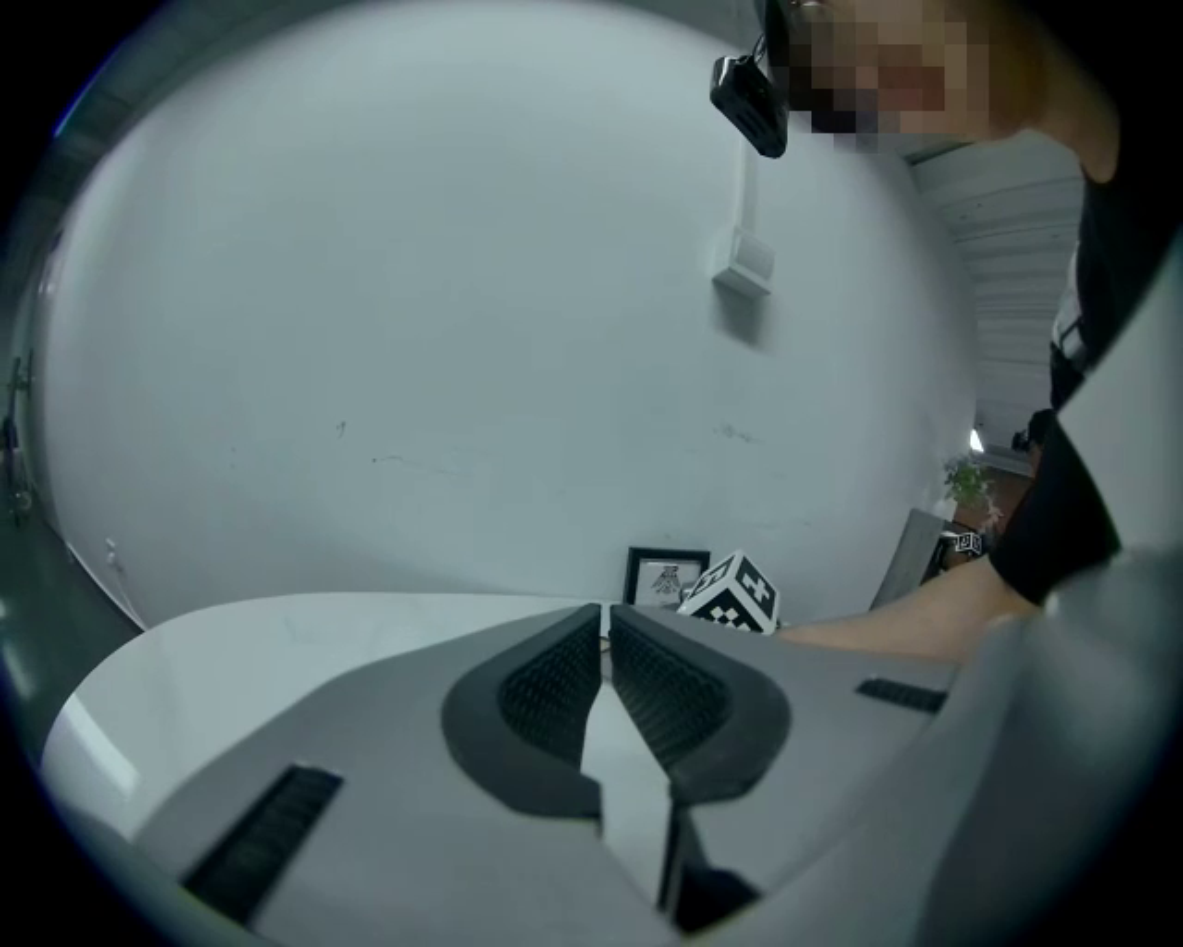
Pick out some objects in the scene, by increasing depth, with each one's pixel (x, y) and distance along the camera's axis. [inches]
- black and white marker cube: [732, 592], 8.5 in
- black picture frame: [636, 555], 16.6 in

